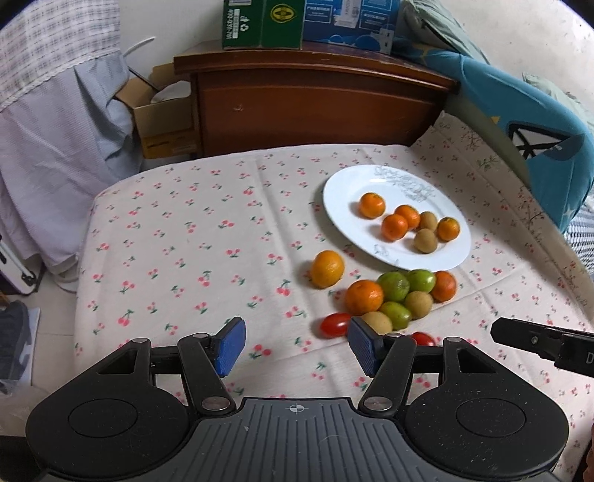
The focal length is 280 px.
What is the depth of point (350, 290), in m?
0.239
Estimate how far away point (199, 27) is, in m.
0.529
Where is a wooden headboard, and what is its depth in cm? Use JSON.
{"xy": [322, 92], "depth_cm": 38.8}
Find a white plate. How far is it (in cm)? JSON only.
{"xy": [399, 188], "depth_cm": 38.3}
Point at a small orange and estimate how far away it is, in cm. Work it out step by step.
Location: (394, 226)
Opposite edges: (390, 214), (398, 239)
Size in the image = √((398 − 390)² + (239 − 214)²) = 26 px
True size ≈ 2.9 cm
Distance = focal length × true size / size in the image = 280 × 2.9 / 26 = 31.2 cm
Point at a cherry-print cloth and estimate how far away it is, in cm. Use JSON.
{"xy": [188, 246], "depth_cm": 27.9}
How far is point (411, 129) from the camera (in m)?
0.465
